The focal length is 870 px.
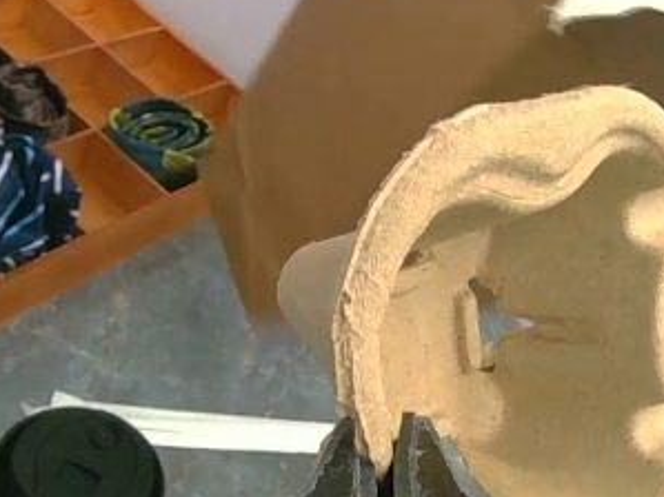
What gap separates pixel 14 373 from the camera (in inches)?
23.20

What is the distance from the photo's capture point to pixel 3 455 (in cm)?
44.5

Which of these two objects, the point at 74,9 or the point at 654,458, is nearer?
the point at 654,458

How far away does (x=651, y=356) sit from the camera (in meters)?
0.178

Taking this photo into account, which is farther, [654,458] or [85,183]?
[85,183]

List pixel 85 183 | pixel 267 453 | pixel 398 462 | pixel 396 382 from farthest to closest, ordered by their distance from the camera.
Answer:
pixel 85 183 > pixel 267 453 > pixel 396 382 > pixel 398 462

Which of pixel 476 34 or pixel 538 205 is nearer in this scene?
pixel 538 205

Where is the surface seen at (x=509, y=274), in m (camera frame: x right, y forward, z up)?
(0.040, 0.195, -0.006)

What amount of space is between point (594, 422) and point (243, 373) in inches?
19.64

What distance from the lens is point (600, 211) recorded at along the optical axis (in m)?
0.178

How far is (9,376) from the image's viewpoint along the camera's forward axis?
58.6 cm

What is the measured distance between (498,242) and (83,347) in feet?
1.598

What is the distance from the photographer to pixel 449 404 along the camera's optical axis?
0.632 ft

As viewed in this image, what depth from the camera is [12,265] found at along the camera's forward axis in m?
0.587

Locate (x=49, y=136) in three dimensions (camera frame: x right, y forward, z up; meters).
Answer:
(-0.212, 0.686, 0.083)

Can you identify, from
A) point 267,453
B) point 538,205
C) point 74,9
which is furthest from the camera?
point 74,9

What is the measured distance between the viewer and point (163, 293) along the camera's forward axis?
69.1 cm

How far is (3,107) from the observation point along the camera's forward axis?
0.670m

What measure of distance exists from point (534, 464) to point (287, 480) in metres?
0.448

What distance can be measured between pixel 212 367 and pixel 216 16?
38.7 cm

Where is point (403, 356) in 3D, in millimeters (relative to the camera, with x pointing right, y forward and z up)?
(15, 181, -23)

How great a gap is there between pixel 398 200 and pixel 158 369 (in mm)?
543

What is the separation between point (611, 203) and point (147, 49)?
735 mm
